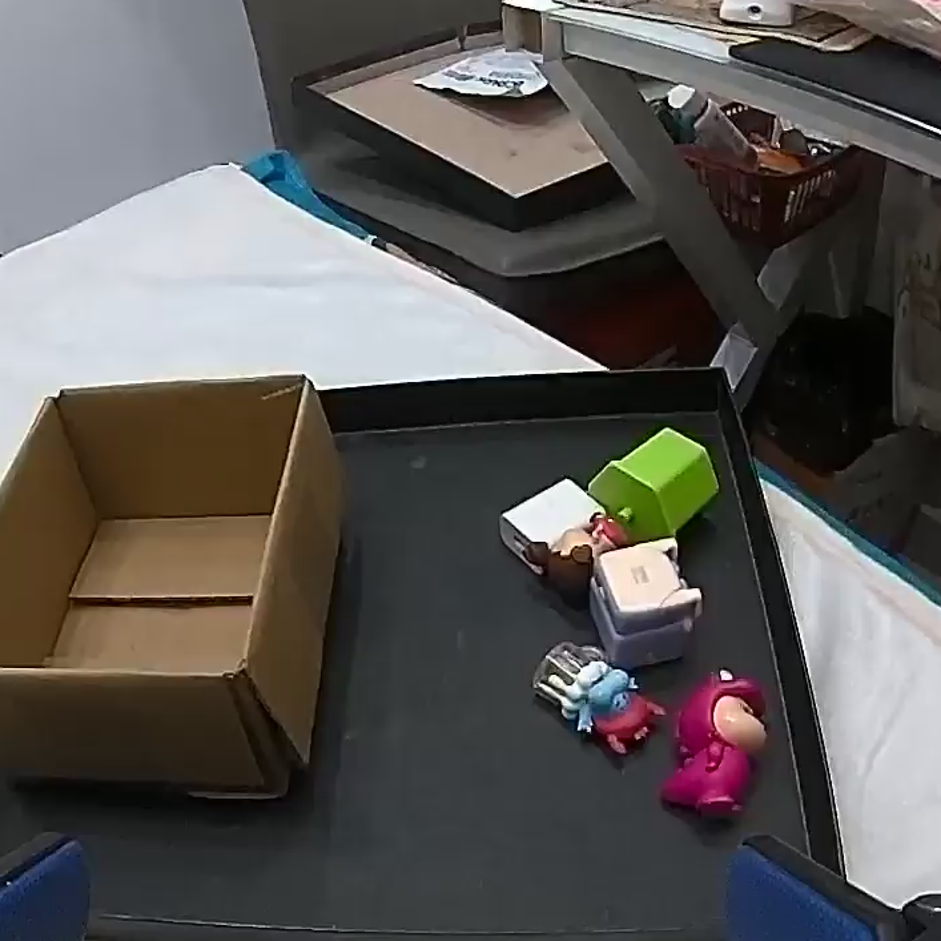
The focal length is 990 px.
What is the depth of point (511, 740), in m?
0.427
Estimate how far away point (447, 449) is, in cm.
55.7
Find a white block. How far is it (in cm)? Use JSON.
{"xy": [550, 518], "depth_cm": 48.7}
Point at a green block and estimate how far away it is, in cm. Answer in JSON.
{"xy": [656, 481], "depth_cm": 45.5}
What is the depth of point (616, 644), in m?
0.428
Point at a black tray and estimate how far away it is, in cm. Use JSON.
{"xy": [443, 931], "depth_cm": 36.6}
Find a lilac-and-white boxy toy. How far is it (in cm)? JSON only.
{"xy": [643, 598], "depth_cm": 41.9}
